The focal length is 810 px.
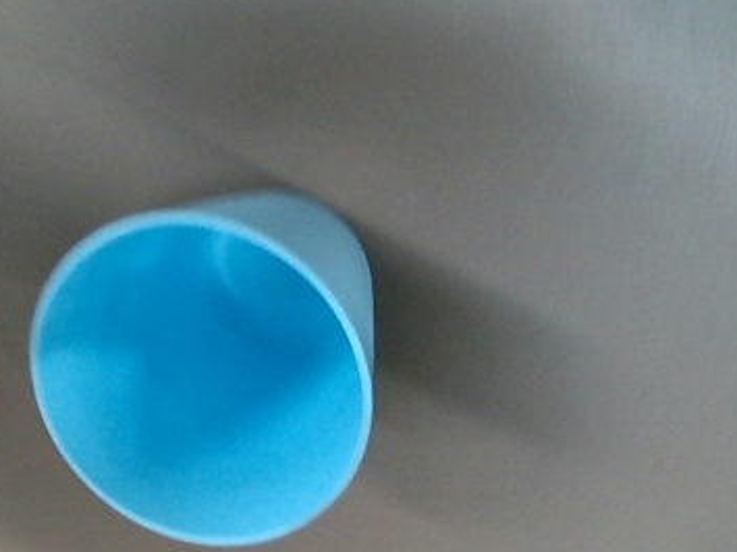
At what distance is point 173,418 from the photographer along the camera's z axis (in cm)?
21.1

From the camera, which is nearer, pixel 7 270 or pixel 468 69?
pixel 468 69

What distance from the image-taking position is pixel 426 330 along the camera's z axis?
249 millimetres

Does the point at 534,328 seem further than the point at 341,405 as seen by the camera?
Yes

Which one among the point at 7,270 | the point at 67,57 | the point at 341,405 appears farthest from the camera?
the point at 7,270

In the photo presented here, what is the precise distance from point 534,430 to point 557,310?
0.04m

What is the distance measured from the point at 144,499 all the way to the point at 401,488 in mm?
104

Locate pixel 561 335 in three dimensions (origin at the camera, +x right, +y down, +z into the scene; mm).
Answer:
(56, 18, 244)

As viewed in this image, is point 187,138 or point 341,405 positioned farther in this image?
point 187,138

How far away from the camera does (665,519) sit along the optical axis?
255 millimetres

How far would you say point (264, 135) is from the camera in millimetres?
239

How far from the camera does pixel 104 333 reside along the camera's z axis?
20.2 centimetres

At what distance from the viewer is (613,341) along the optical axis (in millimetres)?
243

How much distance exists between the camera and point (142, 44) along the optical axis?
0.774 ft

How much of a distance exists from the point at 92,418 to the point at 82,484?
0.10m

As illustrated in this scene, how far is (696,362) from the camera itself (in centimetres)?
24.1

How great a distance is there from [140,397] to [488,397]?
0.11 meters

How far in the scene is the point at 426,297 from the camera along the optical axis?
246 millimetres

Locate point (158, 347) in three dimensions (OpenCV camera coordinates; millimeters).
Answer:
(-60, 20, 223)

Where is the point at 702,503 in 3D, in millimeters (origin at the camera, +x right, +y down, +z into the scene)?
(101, 69, 252)

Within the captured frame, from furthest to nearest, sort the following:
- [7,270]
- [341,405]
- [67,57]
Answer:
[7,270]
[67,57]
[341,405]

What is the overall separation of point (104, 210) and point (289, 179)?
0.06m

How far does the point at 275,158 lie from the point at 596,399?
120 mm
